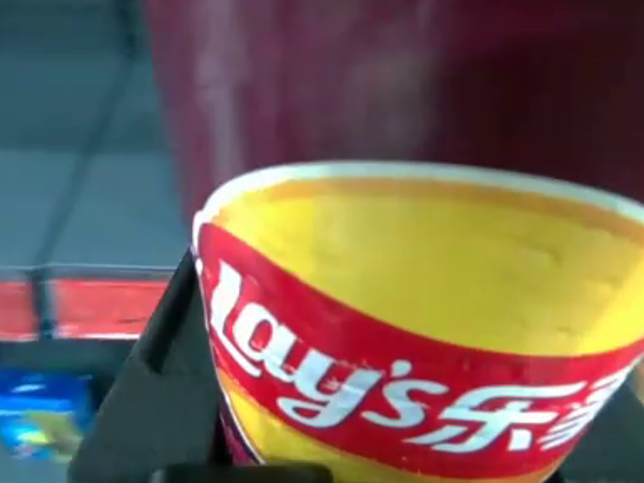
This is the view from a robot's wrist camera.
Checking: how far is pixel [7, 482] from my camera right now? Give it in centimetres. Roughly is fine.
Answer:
Looks like 65 centimetres.
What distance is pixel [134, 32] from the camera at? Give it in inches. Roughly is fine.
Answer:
That's 19 inches.
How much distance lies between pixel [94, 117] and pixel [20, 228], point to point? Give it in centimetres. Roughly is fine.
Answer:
11 centimetres or so.
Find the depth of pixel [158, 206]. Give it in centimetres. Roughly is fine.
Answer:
37 centimetres.
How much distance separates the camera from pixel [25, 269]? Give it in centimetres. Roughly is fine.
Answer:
33 centimetres.
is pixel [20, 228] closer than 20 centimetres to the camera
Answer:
no
